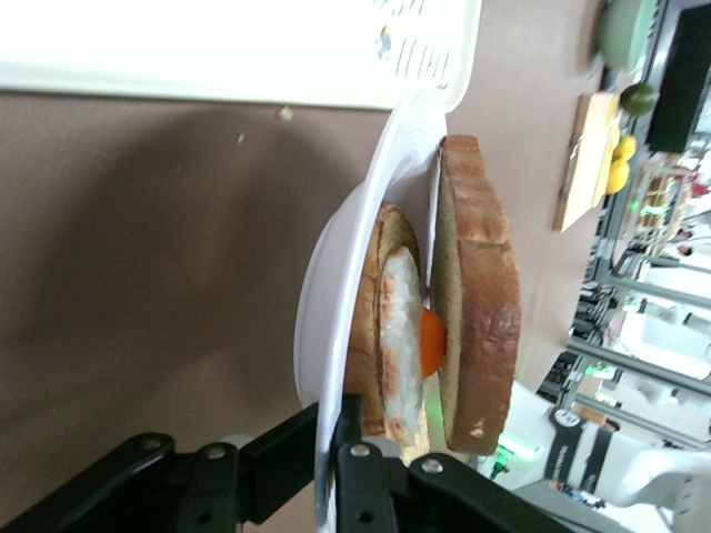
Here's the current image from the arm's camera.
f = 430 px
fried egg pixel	(402, 333)
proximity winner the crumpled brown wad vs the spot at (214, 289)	no crumpled brown wad in this image
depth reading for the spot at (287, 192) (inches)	10
